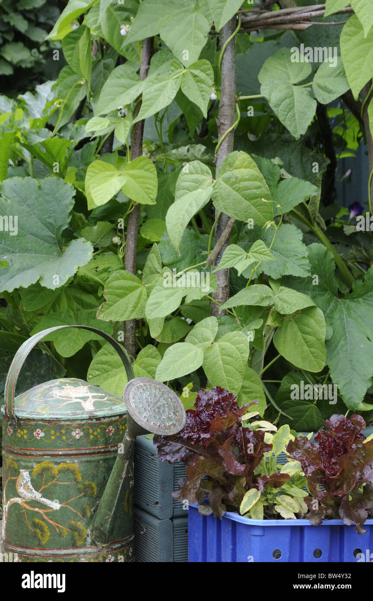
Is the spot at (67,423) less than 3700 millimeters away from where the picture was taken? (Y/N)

Y

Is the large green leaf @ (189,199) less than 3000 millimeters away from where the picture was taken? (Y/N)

Y

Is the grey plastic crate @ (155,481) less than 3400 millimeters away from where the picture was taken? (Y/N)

Y

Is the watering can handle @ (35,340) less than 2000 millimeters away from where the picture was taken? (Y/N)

Y

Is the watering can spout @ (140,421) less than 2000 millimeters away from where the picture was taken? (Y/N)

Y

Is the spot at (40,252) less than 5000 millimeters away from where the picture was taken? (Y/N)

Y

